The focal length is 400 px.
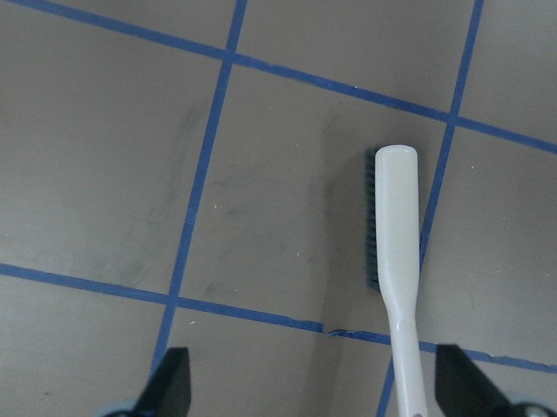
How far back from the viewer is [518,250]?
0.437 metres

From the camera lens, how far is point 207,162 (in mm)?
384

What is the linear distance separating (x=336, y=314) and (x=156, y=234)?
0.648 ft

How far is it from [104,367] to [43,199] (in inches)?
6.65

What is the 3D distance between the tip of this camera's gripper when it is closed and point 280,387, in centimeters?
28.0

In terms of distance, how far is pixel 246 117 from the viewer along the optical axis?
0.387 meters

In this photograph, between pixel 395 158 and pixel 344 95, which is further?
pixel 344 95

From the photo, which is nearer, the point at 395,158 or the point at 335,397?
the point at 395,158

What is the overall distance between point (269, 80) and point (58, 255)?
0.257 m

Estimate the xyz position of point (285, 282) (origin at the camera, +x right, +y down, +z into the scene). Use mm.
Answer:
(2, 77, 404)

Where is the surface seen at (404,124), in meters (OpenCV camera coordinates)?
(0.123, -0.083, 0.409)

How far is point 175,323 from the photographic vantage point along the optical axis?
39.0 cm

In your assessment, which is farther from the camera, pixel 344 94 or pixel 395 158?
pixel 344 94

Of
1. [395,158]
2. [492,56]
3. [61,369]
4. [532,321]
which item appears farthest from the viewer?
[532,321]

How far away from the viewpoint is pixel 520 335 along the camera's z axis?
445 millimetres

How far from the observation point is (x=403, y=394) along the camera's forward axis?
1.151 feet

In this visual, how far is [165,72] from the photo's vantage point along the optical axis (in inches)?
14.69

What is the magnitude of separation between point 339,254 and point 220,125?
0.174 meters

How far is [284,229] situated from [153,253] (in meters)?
0.127

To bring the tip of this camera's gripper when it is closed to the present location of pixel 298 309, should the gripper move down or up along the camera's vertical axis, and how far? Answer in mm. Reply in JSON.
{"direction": "down", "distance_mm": 45}

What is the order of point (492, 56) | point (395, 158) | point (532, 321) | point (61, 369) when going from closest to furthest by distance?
point (395, 158) < point (61, 369) < point (492, 56) < point (532, 321)

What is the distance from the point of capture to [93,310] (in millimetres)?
378

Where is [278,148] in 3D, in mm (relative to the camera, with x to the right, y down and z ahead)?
(-6, -56, 393)

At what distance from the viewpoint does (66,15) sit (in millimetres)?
358

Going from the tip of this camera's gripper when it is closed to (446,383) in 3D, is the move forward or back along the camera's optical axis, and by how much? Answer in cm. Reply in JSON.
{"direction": "back", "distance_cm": 2.3}

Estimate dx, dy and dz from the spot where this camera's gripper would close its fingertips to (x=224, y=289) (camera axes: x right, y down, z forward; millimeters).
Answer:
(-69, 23, 236)

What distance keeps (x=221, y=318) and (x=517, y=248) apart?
1.066 ft
